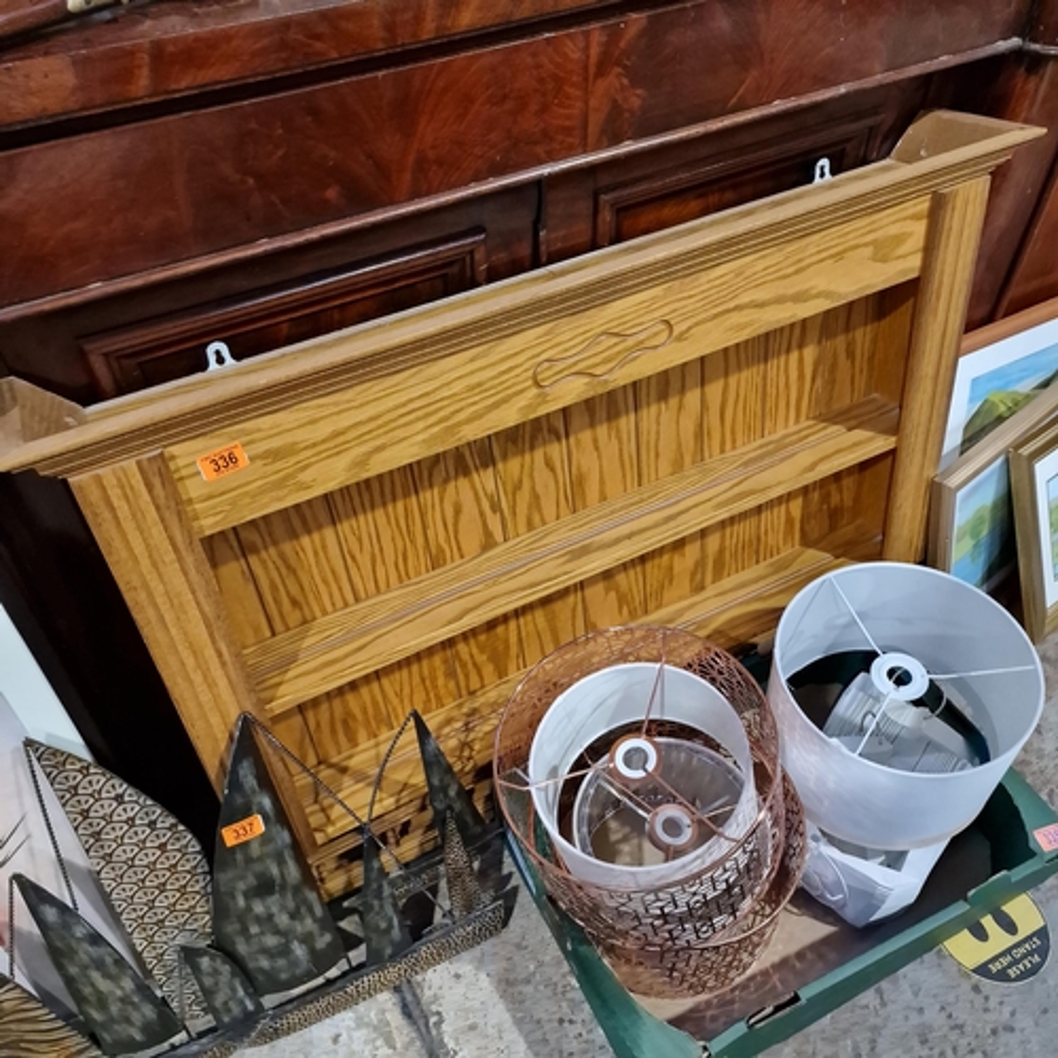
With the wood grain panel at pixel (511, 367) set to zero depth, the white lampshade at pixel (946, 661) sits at 1.3 ft.
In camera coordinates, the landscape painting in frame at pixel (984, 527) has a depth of 7.0 ft.
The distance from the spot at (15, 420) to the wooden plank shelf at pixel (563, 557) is 2.2 ft.
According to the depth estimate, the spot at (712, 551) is 6.5 ft from the camera.
